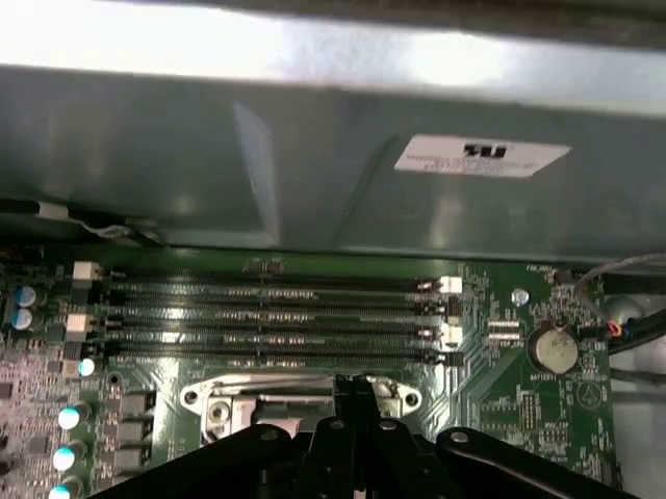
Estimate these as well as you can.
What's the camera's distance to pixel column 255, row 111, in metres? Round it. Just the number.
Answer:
0.07
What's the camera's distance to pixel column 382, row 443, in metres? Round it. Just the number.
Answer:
0.11
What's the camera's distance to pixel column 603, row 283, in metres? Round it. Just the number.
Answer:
0.22
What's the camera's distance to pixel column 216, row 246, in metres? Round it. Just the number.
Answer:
0.19
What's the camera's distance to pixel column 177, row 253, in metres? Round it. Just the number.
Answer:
0.18
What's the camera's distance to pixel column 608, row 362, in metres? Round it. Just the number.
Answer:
0.19
